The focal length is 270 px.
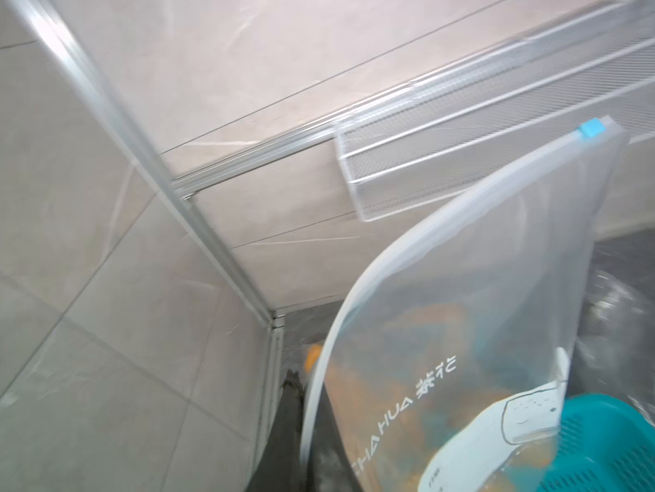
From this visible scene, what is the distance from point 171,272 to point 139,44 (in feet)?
1.17

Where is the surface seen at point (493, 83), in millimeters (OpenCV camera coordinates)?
(255, -236, 440)

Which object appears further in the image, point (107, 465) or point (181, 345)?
point (181, 345)

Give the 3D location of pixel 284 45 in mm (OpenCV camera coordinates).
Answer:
(-66, -285, 403)

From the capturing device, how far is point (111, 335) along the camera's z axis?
0.38m

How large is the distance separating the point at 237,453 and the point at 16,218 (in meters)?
0.54

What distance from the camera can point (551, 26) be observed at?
1.324ft

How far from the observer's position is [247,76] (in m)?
0.43

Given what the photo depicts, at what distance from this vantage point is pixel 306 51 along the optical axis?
40.9 centimetres

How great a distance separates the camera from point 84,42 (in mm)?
383

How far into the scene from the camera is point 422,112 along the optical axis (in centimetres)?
46.0

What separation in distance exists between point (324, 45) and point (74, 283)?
0.47 metres

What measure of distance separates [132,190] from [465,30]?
58.5 cm

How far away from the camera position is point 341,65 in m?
0.42

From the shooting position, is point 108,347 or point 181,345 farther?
point 181,345

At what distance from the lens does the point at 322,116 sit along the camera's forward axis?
470 millimetres

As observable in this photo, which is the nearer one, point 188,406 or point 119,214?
point 119,214
